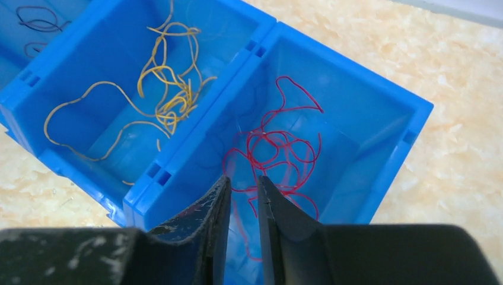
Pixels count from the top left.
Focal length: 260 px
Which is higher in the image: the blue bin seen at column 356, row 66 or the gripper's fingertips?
In the image, the blue bin seen at column 356, row 66 appears higher than the gripper's fingertips.
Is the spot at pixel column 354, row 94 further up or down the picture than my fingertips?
The spot at pixel column 354, row 94 is further up in the picture.
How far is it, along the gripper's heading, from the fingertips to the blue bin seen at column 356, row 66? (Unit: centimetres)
It's 11.2 cm.
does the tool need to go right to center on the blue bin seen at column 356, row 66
Yep.
